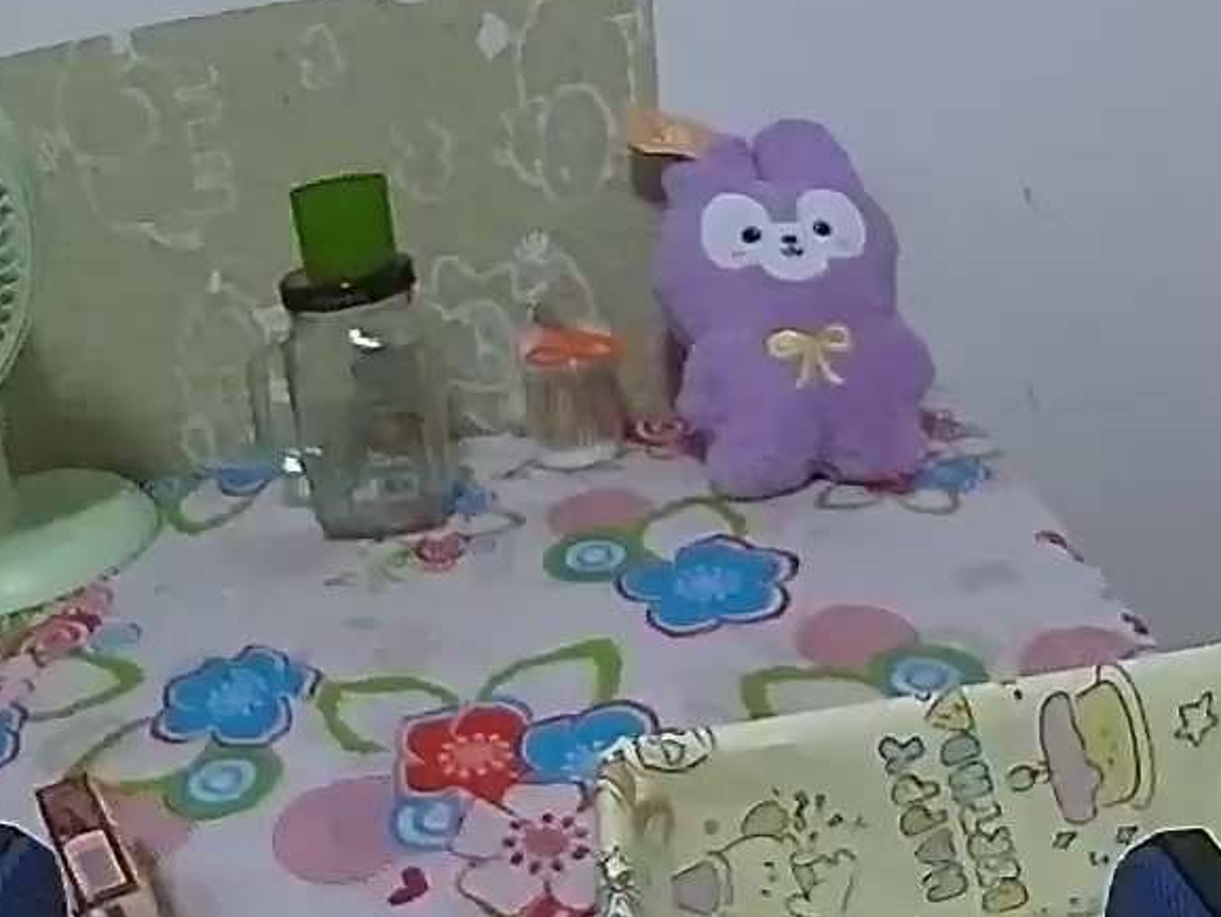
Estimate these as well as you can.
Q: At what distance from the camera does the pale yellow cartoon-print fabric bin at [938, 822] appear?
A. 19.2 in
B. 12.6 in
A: B. 12.6 in
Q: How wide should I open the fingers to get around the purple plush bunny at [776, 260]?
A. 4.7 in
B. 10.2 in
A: A. 4.7 in
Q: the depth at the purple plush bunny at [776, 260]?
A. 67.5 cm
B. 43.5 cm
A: A. 67.5 cm
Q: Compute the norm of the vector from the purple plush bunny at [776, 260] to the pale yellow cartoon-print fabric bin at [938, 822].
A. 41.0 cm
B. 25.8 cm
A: A. 41.0 cm
